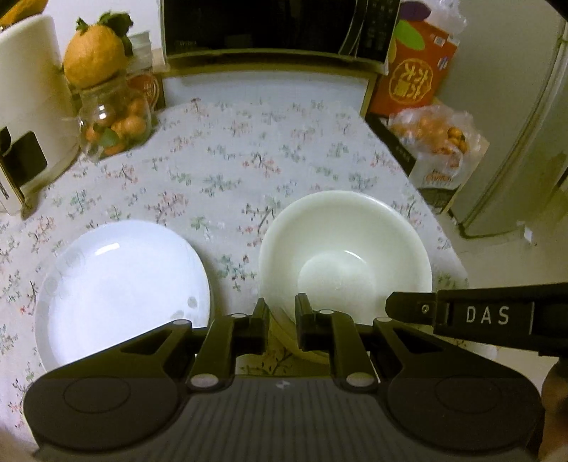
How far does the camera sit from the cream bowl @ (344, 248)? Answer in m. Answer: About 0.202 m.
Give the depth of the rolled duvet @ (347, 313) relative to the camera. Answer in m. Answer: I can't find the rolled duvet in this picture.
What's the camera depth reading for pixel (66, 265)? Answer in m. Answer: Depth: 0.191 m.
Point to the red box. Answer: (415, 78)
